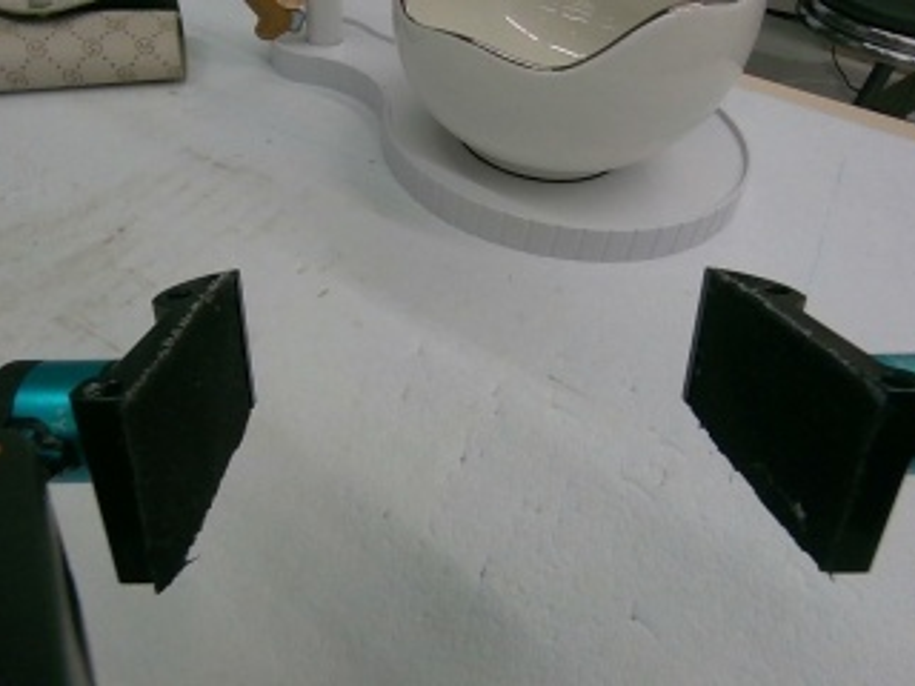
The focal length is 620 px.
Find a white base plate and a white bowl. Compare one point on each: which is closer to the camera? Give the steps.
White base plate: at (633, 215), depth ~ 24.0 cm
White bowl: at (564, 84), depth ~ 19.6 cm
Comparison: 19.6 < 24.0
Closer: white bowl
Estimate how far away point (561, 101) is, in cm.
20.1
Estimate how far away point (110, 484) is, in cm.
7.2
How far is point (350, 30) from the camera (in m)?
0.343
